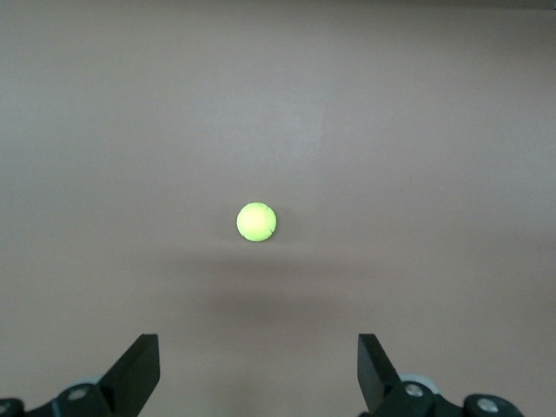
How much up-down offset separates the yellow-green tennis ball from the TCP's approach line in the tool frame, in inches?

up: 0.8

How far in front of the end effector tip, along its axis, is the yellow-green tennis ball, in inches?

15.5

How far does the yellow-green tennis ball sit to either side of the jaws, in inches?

left: 1.2

